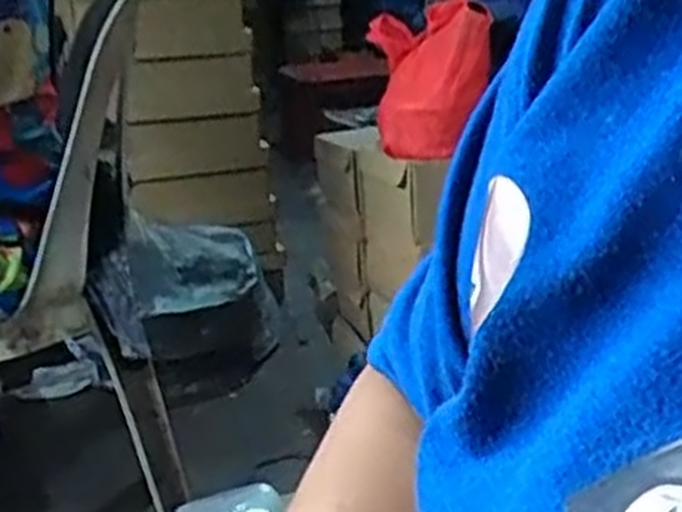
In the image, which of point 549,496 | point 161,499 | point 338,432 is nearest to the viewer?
point 549,496

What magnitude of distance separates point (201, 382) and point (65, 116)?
2.611 feet

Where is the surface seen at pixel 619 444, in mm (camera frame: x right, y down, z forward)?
(52, 35, 179)

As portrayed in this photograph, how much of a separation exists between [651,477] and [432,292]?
13.4 cm

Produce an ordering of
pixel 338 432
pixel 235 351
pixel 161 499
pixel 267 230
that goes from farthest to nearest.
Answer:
pixel 267 230 → pixel 235 351 → pixel 161 499 → pixel 338 432

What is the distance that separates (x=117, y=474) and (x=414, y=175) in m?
0.848

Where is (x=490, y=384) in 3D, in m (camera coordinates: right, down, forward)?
(0.032, 0.028, 0.206)

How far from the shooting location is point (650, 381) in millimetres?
181

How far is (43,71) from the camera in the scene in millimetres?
1041

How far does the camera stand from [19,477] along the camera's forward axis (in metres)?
1.560

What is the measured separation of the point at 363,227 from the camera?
1.304 m

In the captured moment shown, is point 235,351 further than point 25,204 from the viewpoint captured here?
Yes

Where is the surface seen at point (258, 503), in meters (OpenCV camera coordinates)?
(-0.084, 0.252, 0.970)

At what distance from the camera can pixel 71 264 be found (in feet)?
3.436

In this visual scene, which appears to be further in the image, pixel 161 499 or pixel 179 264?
pixel 179 264

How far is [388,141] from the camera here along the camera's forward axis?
113.3 cm

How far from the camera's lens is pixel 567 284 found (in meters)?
0.199

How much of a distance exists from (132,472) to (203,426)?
0.165 m

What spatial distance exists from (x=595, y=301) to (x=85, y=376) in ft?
5.242

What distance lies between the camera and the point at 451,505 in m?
0.204

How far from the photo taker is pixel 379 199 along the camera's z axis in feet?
4.285

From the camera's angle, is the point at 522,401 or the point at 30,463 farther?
the point at 30,463

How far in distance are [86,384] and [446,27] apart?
949 mm
